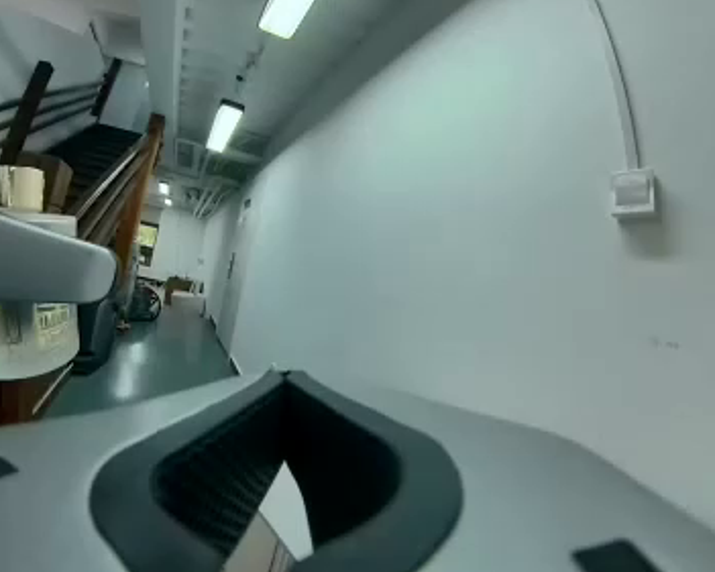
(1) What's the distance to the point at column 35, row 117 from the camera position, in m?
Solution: about 1.778 m
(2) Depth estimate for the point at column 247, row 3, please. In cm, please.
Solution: about 131.5 cm
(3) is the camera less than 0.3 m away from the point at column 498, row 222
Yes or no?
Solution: no
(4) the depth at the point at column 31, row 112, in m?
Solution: about 1.641 m
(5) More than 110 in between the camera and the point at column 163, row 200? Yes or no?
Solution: yes
